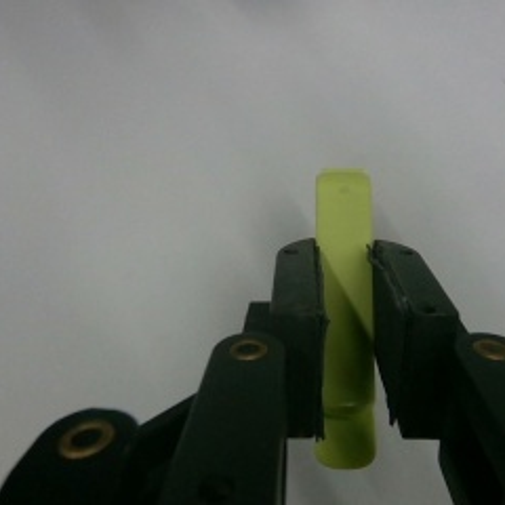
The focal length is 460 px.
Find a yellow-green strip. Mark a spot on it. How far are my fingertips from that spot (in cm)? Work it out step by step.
Where the fingertips would meet: pixel (342, 278), depth ≈ 11.2 cm
Yellow-green strip: pixel (346, 226), depth ≈ 10.4 cm
Ahead = object depth - fingertip depth = 10.4 - 11.2 = -0.8 cm
Right of the fingertips ≈ 0.0 cm
Down from the fingertips ≈ -1.2 cm
Straight-line distance = sqrt(ahead^2 + right^2 + down^2) = sqrt((-0.8)^2 + 0.0^2 + (-1.2)^2) = 1.4 cm
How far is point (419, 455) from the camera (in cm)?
11.6
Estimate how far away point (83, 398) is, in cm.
12.2
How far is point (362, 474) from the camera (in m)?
0.116
